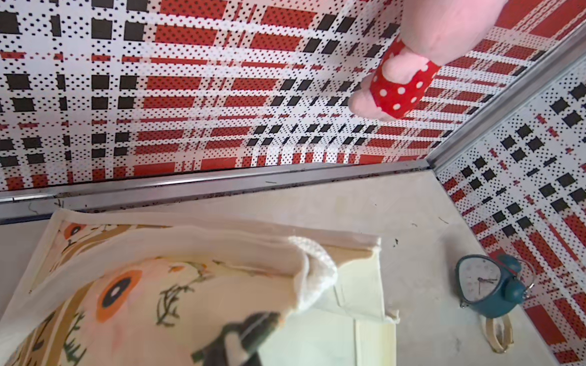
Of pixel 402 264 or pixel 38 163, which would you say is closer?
pixel 38 163

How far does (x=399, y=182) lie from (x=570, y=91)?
32.0 centimetres

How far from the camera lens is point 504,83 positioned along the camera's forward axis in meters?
0.749

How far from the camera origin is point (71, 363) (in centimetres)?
13.1

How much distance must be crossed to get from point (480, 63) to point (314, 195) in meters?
0.355

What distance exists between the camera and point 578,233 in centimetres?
73.6

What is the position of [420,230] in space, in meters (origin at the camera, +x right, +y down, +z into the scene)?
(0.237, 0.086, 0.724)

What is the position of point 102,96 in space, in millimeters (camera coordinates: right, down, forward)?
(-226, -96, 363)

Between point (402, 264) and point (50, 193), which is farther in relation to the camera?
point (402, 264)

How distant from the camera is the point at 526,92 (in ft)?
2.463

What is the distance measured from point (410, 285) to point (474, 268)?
119 millimetres

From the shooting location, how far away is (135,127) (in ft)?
1.419

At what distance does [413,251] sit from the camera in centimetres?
68.5

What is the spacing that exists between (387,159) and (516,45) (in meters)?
0.292

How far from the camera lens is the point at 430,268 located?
682 mm

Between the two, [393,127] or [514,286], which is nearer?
[514,286]

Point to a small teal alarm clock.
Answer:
(487, 284)

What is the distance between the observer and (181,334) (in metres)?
0.115
